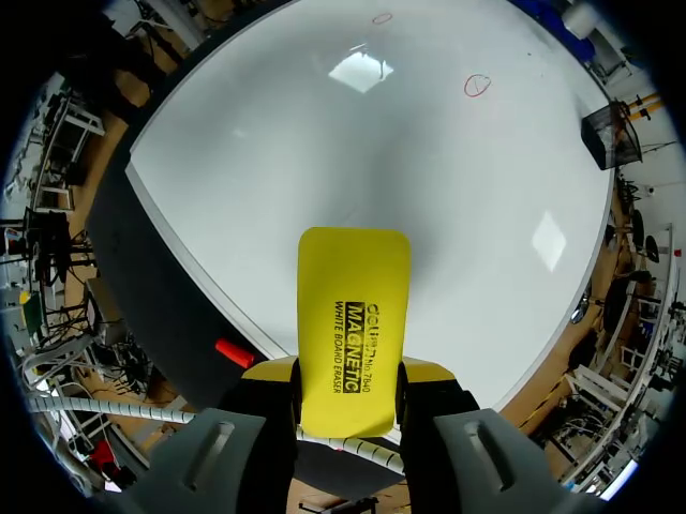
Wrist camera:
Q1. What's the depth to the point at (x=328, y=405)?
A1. 8.5 centimeters

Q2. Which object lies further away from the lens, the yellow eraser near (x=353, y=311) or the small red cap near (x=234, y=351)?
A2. The small red cap

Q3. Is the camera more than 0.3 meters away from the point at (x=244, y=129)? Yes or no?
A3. No

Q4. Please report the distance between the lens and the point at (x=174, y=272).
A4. 18.3 centimeters

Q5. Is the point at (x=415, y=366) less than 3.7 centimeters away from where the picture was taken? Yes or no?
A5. No

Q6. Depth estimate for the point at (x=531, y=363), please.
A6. 17.4 centimeters

